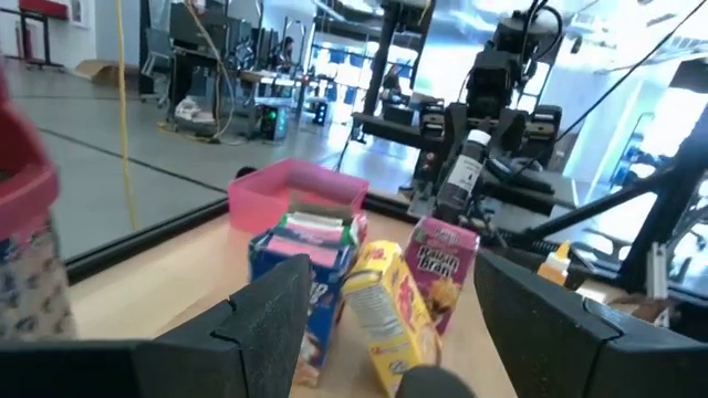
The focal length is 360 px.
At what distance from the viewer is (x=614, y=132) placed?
12.841 ft

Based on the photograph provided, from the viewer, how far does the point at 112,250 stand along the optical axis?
0.402m

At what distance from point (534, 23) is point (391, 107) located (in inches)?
32.06

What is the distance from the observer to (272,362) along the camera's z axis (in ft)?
0.245

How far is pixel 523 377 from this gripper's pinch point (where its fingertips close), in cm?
4.5

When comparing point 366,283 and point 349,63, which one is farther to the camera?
point 349,63

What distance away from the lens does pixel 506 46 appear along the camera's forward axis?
0.487 m

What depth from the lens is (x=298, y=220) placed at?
1.084 ft

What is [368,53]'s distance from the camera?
16.269 ft

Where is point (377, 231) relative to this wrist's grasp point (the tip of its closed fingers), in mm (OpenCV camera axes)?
(29, 35, 566)

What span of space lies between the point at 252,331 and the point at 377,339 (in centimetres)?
25.1

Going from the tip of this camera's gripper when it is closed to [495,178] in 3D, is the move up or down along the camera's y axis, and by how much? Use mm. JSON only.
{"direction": "up", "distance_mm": 88}

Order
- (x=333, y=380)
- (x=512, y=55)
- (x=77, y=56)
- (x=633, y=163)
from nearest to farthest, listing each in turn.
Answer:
(x=333, y=380) < (x=512, y=55) < (x=633, y=163) < (x=77, y=56)

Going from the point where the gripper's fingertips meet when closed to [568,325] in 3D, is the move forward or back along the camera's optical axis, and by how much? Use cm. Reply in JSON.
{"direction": "back", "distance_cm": 4.4}

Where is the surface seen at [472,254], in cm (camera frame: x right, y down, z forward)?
(12.4, 5.6, 38.5)

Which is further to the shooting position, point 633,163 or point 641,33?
point 633,163

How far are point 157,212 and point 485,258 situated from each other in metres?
2.669

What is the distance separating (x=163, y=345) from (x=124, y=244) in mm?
455

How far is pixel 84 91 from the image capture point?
4.982m

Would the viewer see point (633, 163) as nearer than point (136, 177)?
No

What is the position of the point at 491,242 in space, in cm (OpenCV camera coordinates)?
(26.7, 7.9, 70.9)

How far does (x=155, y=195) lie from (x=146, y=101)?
12.604 feet

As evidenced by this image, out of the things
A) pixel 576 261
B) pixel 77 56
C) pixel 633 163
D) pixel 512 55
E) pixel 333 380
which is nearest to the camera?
pixel 333 380

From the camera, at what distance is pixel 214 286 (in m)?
0.411

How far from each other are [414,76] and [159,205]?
214.3cm

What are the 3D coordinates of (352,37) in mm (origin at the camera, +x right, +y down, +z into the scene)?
(-66, -2302, 4954)

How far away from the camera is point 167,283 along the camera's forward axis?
1.300 feet
